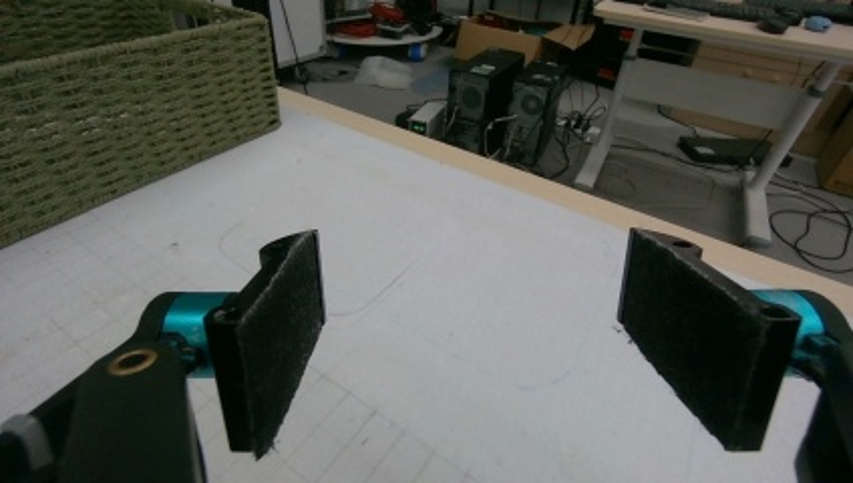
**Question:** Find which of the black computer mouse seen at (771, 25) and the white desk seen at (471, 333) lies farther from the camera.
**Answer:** The black computer mouse.

